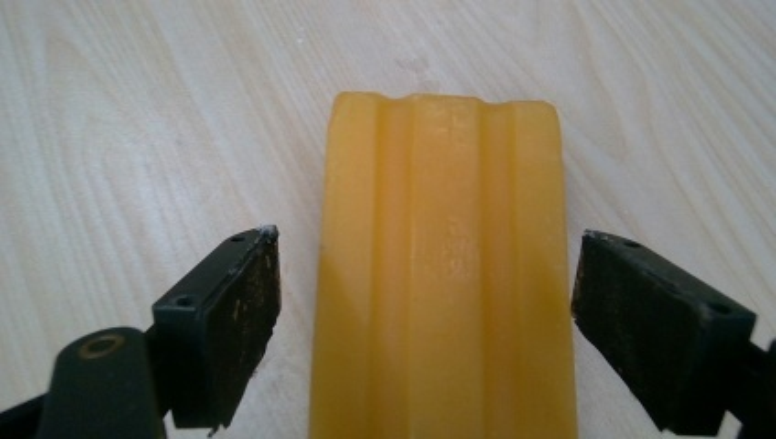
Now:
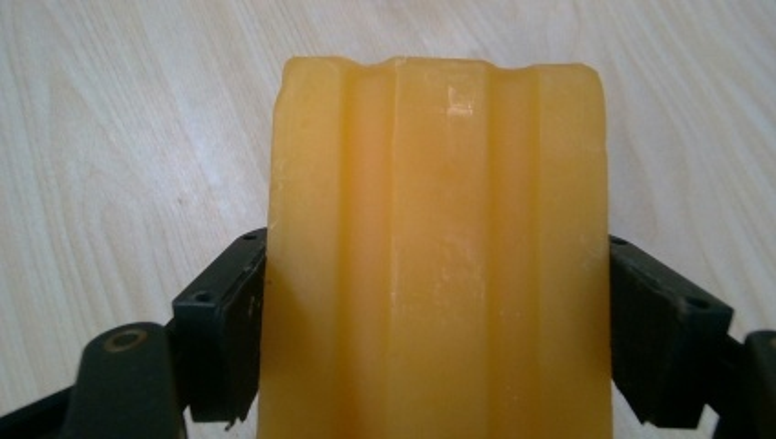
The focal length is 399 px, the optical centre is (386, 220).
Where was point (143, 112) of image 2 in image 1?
[141, 62]
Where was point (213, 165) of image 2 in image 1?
[211, 108]
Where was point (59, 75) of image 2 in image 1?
[55, 31]
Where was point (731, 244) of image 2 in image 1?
[690, 159]
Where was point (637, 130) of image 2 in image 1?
[600, 64]
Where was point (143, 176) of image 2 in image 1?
[143, 121]
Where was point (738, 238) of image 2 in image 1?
[696, 153]
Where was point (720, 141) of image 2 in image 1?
[672, 71]
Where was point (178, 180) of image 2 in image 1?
[177, 123]
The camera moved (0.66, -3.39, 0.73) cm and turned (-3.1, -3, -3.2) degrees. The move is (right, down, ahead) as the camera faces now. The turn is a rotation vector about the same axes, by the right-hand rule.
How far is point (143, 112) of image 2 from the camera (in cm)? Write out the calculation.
Same point in image 1: (141, 62)
Lens distortion: small
Corrected for the turn = (141, 62) rotated by (3.1, 3, 3.2) degrees = (173, 29)
Shift in y = 29 - 112 = -83 px
Pixels from centre = 29 - 220 = -191 px
Depth = (focal length * move down - pixels from centre * move ahead) / shift = (399 * (-3.39) - (-191) * 0.73) / (-83) = (-1352.61 - (-139.43)) / (-83) = -1213.18 / (-83) = 14.6 cm
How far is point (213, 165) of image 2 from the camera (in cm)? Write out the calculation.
Same point in image 1: (211, 108)
Lens distortion: small
Corrected for the turn = (211, 108) rotated by (3.1, 3, 3.2) degrees = (240, 78)
Shift in y = 78 - 165 = -87 px
Pixels from centre = 78 - 220 = -142 px
Depth = (focal length * move down - pixels from centre * move ahead) / shift = (399 * (-3.39) - (-142) * 0.73) / (-87) = (-1352.61 - (-103.66)) / (-87) = -1248.95 / (-87) = 14.4 cm
